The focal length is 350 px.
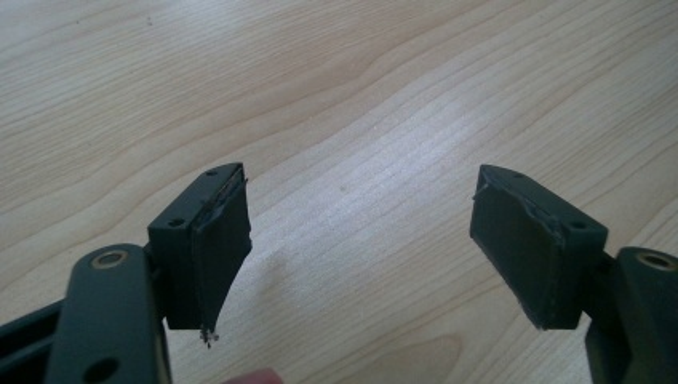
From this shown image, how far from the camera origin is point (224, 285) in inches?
3.52

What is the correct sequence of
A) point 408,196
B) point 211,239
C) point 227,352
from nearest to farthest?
1. point 211,239
2. point 227,352
3. point 408,196

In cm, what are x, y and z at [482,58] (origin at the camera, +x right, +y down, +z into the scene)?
(7.8, -7.3, 18.7)

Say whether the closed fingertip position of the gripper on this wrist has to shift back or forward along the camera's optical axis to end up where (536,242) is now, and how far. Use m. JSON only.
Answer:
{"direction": "back", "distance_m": 0.029}

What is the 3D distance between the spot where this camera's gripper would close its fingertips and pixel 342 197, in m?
0.045

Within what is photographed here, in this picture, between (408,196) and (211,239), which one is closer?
(211,239)

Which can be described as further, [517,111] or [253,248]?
[517,111]

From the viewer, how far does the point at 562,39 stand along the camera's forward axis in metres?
0.197

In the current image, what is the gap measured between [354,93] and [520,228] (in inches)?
4.41

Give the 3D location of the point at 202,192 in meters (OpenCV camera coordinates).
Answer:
(-0.034, 0.000, 0.086)

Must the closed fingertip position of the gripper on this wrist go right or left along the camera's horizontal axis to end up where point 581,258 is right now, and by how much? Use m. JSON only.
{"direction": "right", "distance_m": 0.046}

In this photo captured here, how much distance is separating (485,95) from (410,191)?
7.0 cm

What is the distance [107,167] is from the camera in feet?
0.495

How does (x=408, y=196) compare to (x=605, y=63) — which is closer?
(x=408, y=196)

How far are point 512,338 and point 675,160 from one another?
12.7 centimetres

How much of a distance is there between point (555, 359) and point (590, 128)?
114mm

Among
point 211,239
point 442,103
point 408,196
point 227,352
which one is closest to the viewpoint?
point 211,239

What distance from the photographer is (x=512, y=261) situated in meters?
0.090

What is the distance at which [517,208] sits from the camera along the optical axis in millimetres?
86

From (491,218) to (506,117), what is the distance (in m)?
0.096

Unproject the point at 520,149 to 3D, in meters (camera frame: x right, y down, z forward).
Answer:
(0.088, -0.021, 0.167)

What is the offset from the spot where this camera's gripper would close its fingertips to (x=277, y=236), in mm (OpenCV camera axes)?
(-30, 23, 37)

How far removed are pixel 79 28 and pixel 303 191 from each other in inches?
5.84

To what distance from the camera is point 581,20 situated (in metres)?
0.204

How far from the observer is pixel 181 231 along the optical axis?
7.1 centimetres

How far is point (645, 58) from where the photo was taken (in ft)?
0.639

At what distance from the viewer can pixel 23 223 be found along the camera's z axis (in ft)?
0.458
